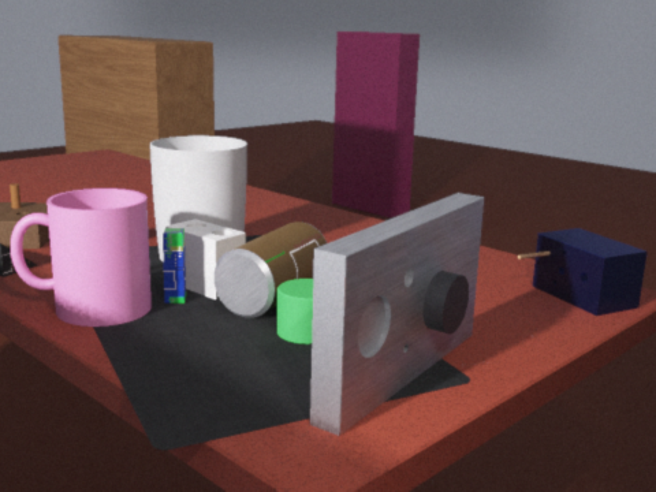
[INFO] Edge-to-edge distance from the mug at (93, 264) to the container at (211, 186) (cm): 8.8
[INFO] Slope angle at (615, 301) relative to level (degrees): 90
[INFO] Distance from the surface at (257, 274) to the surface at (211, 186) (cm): 16.8
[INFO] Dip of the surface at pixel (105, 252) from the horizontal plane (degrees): 90
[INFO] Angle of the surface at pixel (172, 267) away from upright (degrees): 0
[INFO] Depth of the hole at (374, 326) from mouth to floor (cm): 0.5
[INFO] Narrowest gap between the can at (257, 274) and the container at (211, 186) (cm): 6.3
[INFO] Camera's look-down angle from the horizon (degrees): 17
